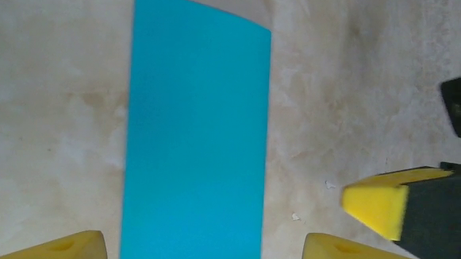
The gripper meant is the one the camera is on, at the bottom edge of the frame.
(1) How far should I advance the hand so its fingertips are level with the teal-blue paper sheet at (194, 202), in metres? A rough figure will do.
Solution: Roughly 0.07 m.
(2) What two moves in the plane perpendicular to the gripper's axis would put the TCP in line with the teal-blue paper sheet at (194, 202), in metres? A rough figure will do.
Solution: Left: 0.01 m / down: 0.04 m.
